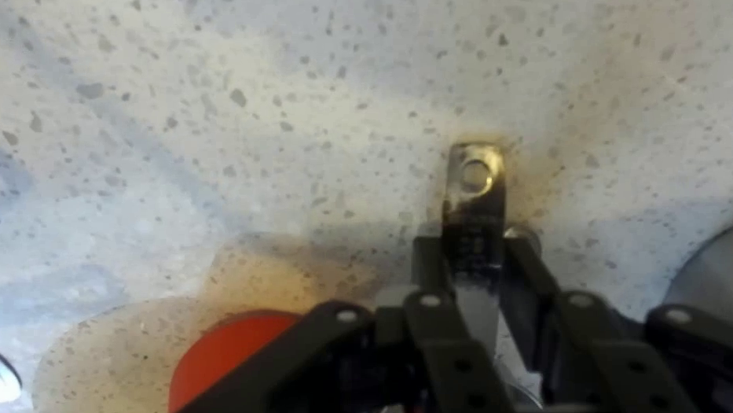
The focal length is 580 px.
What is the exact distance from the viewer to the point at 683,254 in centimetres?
19.2

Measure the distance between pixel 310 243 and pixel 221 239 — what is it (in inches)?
1.07

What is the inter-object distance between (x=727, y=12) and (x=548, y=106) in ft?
0.157

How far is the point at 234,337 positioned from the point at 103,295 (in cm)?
4.5

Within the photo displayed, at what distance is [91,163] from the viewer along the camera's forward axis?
15.9 centimetres

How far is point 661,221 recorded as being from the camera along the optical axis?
18.4 cm

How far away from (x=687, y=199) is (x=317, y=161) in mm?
115

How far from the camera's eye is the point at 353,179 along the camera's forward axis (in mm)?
167

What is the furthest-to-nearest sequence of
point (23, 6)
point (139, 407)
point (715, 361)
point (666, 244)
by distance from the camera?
point (139, 407) > point (666, 244) > point (23, 6) > point (715, 361)

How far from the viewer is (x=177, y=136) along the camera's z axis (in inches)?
6.14

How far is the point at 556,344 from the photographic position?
0.122 m

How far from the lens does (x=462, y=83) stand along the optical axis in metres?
0.152

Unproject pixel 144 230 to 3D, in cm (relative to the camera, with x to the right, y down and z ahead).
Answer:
(-6.7, 0.7, 17.3)

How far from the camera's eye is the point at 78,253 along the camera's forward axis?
0.177 metres

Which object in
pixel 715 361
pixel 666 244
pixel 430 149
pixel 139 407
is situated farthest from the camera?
pixel 139 407

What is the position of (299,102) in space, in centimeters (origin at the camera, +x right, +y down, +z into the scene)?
(-1.8, -2.7, 15.2)

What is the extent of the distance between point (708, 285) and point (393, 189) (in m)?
0.107

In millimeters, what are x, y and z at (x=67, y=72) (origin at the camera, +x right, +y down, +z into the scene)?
(-75, -33, 144)

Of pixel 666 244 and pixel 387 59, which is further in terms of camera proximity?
pixel 666 244

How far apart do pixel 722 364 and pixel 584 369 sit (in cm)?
2.8

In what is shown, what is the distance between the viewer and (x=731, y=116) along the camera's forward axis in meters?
0.163

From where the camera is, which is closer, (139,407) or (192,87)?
(192,87)

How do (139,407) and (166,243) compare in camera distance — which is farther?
(139,407)
